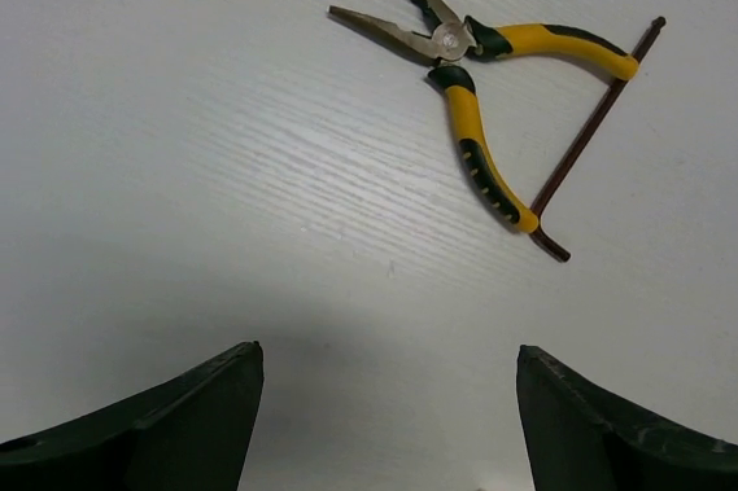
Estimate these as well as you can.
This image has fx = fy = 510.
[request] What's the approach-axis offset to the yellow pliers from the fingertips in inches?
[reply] 7.1
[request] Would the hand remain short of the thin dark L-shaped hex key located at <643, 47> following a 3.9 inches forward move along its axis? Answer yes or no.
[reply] Yes.
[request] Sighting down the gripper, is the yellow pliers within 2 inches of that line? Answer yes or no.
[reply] Yes.
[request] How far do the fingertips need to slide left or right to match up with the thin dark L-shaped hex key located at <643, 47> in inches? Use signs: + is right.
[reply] +5.4
